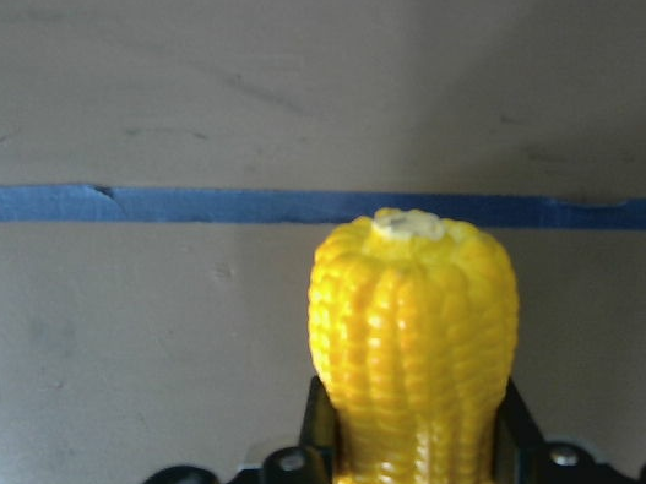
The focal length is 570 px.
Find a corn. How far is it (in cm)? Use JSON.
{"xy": [414, 302], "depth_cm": 12.1}
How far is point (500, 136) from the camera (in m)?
0.157
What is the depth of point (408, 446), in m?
0.131
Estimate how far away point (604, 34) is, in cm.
15.0
